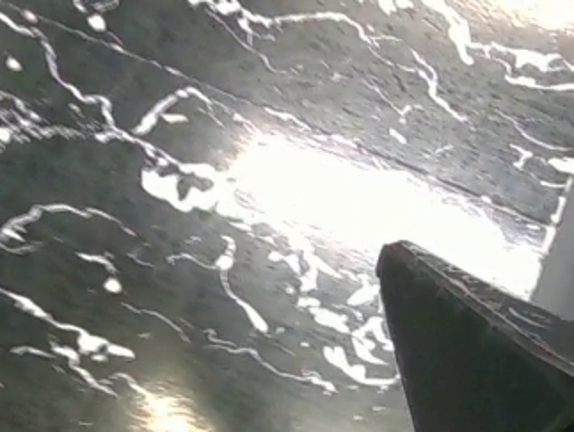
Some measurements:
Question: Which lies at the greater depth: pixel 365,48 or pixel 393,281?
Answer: pixel 365,48

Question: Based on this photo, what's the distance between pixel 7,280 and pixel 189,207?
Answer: 10.0 cm

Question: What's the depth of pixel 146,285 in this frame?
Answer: 34.9 cm

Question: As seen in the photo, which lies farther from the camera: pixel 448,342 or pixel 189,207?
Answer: pixel 189,207

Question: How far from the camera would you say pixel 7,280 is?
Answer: 34.0 cm

